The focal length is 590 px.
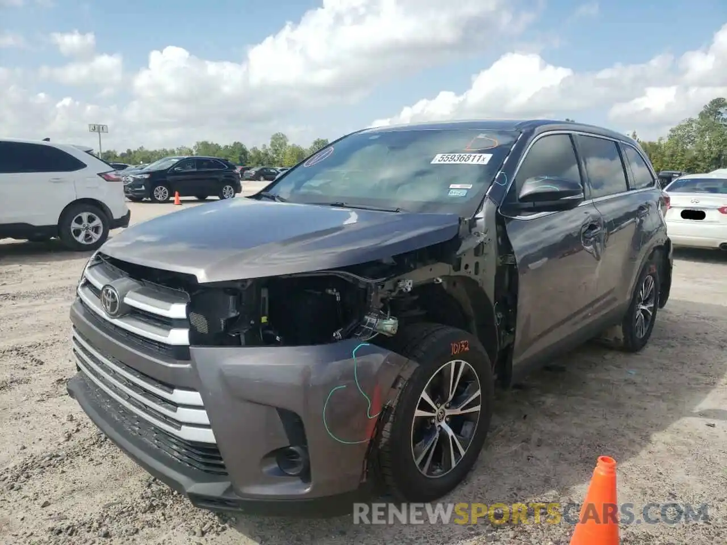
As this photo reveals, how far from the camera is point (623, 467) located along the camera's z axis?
123 inches

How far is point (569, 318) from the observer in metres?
3.71

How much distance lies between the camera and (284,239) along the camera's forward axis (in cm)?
251

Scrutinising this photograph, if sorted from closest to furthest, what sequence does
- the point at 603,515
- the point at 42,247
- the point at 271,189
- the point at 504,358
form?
the point at 603,515 < the point at 504,358 < the point at 271,189 < the point at 42,247

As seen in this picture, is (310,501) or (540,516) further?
(540,516)

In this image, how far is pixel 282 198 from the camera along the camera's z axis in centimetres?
373

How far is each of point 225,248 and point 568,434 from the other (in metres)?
2.30

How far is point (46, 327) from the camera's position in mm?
5371

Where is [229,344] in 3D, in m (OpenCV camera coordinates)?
(-0.50, 0.27, 2.23)

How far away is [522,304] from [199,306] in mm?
1738

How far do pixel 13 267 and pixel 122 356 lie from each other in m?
6.85

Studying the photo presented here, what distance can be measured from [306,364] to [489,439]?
1644 millimetres

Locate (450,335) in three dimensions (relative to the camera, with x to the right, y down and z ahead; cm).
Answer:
(38, 28, 264)

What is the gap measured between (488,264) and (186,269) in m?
1.49

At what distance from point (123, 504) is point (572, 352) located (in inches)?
143

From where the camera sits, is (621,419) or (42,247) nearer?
(621,419)

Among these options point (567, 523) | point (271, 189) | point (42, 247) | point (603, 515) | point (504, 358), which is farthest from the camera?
point (42, 247)

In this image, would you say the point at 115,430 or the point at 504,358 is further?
the point at 504,358

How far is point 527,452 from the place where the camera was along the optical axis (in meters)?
3.24

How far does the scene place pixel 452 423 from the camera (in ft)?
9.22

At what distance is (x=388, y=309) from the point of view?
250 cm

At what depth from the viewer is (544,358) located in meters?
3.59

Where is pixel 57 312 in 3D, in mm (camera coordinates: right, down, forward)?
(-3014, 395, 5855)
